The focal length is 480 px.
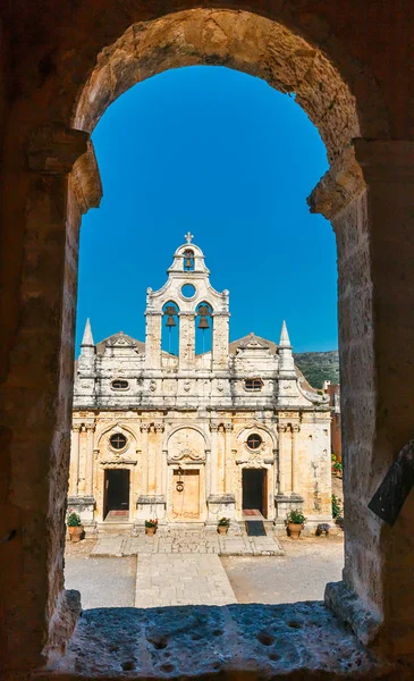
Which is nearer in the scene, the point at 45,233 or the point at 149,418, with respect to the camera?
the point at 45,233

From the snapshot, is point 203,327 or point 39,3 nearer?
point 39,3

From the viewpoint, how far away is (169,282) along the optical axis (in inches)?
818

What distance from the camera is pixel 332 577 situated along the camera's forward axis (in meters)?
14.5

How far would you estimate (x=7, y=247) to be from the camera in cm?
230

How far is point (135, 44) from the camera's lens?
8.62 feet

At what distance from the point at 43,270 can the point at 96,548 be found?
1697cm

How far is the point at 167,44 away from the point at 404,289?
1970 millimetres

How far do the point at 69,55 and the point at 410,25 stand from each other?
1.81 meters

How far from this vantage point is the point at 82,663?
212 cm

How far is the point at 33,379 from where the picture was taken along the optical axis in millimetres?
2225

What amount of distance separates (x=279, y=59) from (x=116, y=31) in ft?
3.17

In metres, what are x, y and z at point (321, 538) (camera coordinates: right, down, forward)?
(4.59, 7.93, 19.05)

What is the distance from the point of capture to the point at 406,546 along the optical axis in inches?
86.8

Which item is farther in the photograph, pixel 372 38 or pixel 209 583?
pixel 209 583

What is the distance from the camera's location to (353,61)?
8.19 ft

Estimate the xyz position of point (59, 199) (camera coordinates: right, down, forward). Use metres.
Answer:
(-0.73, -0.70, 2.34)

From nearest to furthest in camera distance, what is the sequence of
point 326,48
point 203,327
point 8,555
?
point 8,555
point 326,48
point 203,327

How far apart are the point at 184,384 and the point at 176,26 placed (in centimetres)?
1823

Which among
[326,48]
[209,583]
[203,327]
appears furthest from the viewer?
[203,327]

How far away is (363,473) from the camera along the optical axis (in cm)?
242

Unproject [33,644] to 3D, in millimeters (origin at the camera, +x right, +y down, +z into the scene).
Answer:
(-751, 1313, 2059)

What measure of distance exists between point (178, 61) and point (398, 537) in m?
3.01
